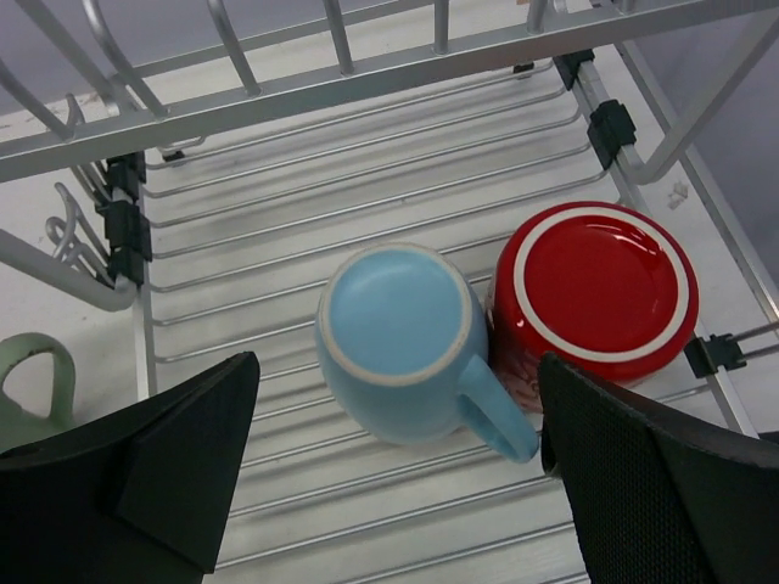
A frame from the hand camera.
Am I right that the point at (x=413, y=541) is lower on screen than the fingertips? yes
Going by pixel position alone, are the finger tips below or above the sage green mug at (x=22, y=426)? above
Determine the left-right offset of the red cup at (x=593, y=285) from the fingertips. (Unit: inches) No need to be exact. 3 to the right
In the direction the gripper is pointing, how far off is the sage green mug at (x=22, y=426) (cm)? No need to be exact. 3
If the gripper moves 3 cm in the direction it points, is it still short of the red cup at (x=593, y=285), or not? yes
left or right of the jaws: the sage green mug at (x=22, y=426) left
